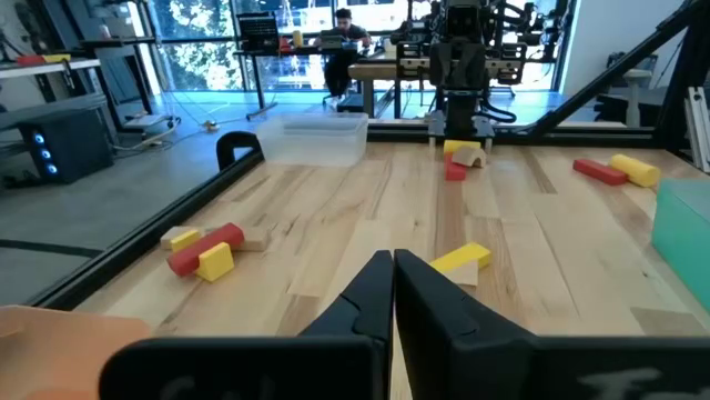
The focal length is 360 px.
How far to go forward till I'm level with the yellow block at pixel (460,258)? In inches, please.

8.5 in.

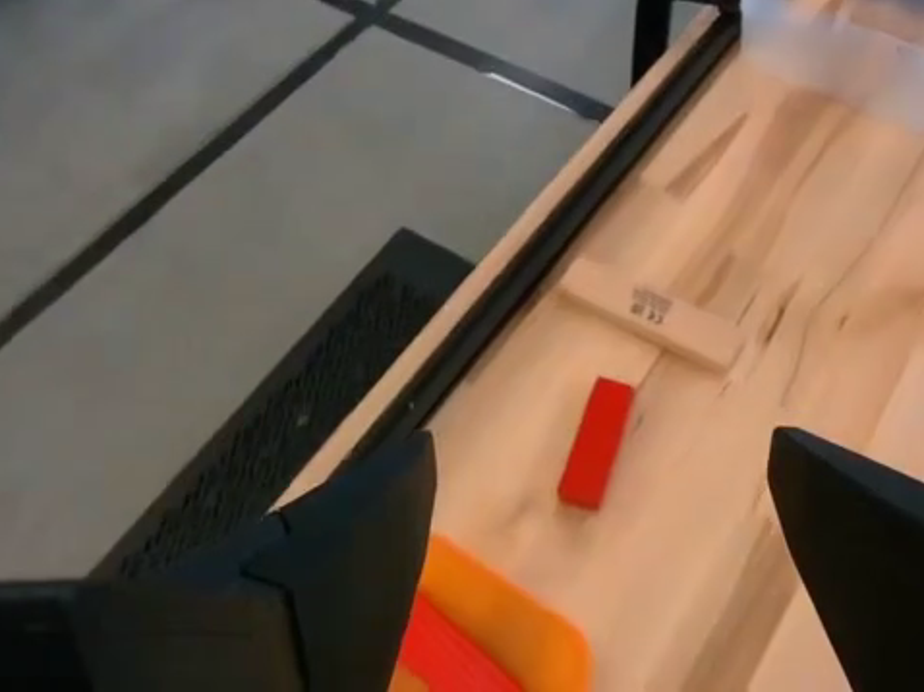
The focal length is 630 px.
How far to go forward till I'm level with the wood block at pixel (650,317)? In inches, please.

11.3 in.

